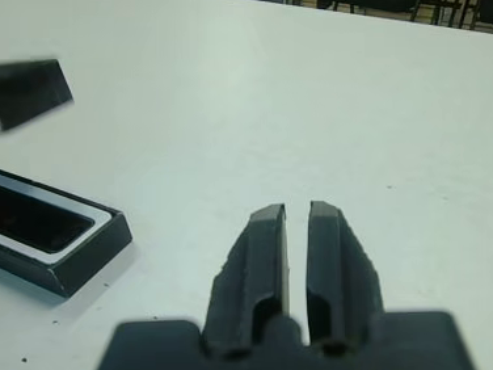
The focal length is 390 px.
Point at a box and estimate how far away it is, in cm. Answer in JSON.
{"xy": [47, 235], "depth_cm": 20.2}
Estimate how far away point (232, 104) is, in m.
0.36
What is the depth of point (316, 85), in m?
0.40
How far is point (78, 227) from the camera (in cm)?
20.6
